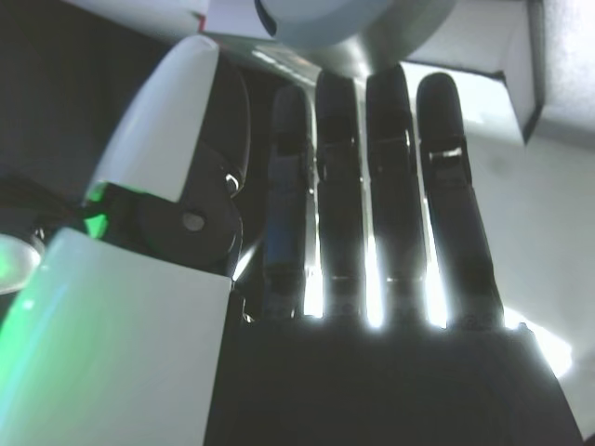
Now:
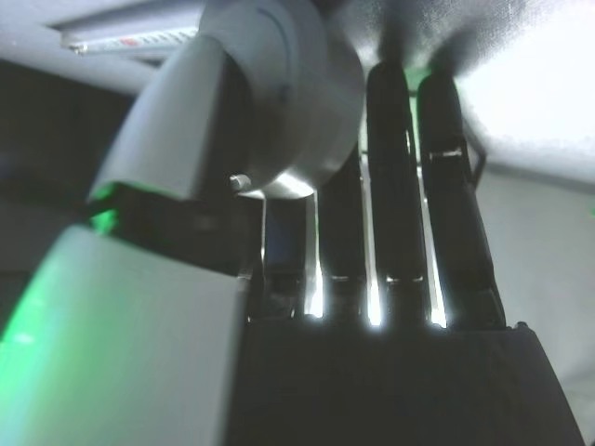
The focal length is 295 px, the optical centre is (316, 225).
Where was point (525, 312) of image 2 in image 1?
[549, 284]
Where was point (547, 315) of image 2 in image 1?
[572, 288]
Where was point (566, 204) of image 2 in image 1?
out of view
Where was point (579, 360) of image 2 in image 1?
out of view
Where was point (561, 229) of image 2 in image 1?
out of view
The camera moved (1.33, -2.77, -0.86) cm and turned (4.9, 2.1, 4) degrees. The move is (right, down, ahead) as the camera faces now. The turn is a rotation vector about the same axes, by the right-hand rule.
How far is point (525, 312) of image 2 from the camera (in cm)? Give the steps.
Same point in image 1: (549, 284)
Lens distortion: too large to triangulate
Depth ≈ 36.0 cm
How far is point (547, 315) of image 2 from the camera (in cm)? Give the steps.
Same point in image 1: (572, 288)
Lens distortion: too large to triangulate
Depth ≈ 34.7 cm
